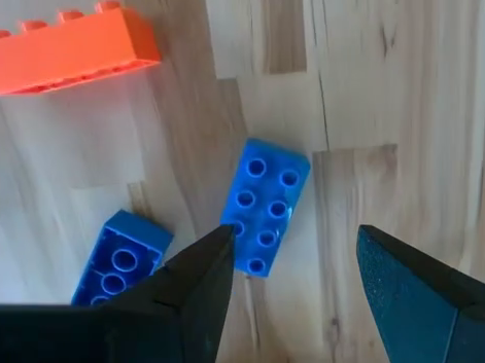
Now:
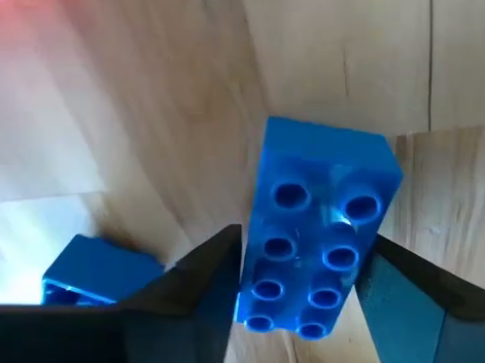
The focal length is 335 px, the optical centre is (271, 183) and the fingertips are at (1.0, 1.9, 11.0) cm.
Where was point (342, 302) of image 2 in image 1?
[277, 243]
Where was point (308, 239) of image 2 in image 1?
[261, 196]
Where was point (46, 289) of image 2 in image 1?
[102, 235]
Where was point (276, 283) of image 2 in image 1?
[240, 224]
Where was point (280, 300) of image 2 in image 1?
[241, 237]
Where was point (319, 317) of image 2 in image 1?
[262, 254]
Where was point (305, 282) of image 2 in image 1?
[257, 227]
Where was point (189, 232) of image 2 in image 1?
[192, 211]
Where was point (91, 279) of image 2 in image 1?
[131, 230]
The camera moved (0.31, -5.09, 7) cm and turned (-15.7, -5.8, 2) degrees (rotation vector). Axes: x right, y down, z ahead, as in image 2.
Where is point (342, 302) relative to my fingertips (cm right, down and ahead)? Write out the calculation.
Match in image 1: (277, 243)
Lens distortion: small
Corrected for the turn = (277, 243) rotated by (15.7, 5.8, -2) degrees = (312, 150)
Parallax in y = 150 - 302 = -152 px
Pixels from centre = 150 - 183 = -33 px
Depth = (focal length * move down - pixels from centre * move ahead) / parallax = (335 * (-5.09) - (-33) * 7) / (-152) = (-1705.15 - (-231)) / (-152) = -1474.15 / (-152) = 9.7 cm
Right of the camera = (x - centre x) * depth / focal length = (342 - 271) * 9.7 / 335 = 2.1 cm
Down from the camera = (y - centre y) * depth / focal length = (302 - 183) * 9.7 / 335 = 3.4 cm
Offset = (right, down, depth) - fingertips = (2.1, 3.4, 9.7) - (1.0, 1.9, 11.0) = (1.1, 1.5, -1.3) cm
Between the fingers? maybe
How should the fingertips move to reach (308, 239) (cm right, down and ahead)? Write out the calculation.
Match in image 1: (261, 196)
Lens distortion: small
Corrected for the turn = (261, 196) rotated by (15.7, 5.8, -2) degrees = (294, 102)
Parallax in y = 102 - 239 = -137 px
Pixels from centre = 102 - 183 = -81 px
Depth = (focal length * move down - pixels from centre * move ahead) / parallax = (335 * (-5.09) - (-81) * 7) / (-137) = (-1705.15 - (-567)) / (-137) = -1138.15 / (-137) = 8.3 cm
Right of the camera = (x - centre x) * depth / focal length = (308 - 271) * 8.3 / 335 = 0.9 cm
Down from the camera = (y - centre y) * depth / focal length = (239 - 183) * 8.3 / 335 = 1.4 cm
Offset = (right, down, depth) - fingertips = (0.9, 1.4, 8.3) - (1.0, 1.9, 11.0) = (-0.1, -0.5, -2.7) cm
Between the fingers? maybe
